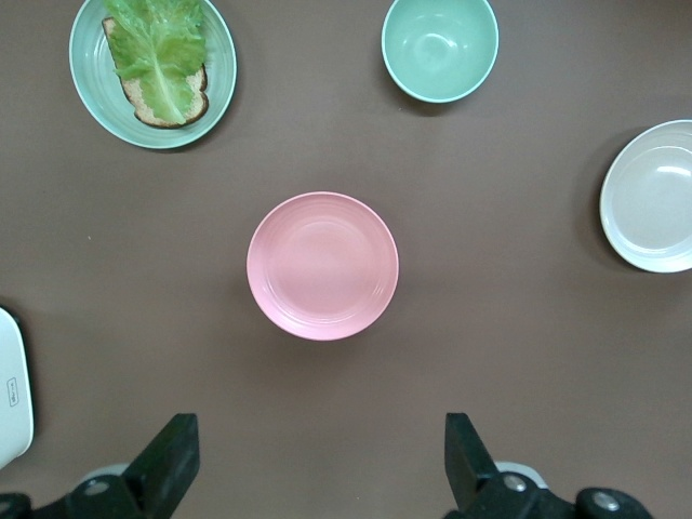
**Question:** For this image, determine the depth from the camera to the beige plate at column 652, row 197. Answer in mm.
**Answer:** 556 millimeters.

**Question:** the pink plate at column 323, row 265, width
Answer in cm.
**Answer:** 19.8 centimeters.

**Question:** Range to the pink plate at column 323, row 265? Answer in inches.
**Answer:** 22.5 inches.

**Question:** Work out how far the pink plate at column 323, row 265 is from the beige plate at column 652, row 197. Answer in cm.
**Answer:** 45.0 centimeters.

